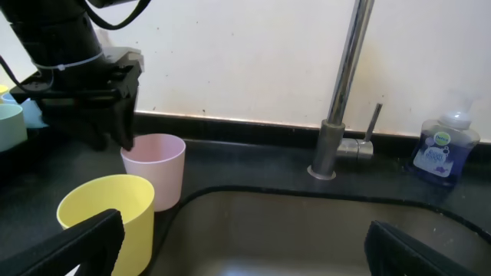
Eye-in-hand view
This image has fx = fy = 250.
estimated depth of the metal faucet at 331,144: 40cm
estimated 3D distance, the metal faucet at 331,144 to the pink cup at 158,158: 26cm
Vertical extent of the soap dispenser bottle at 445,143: 11cm
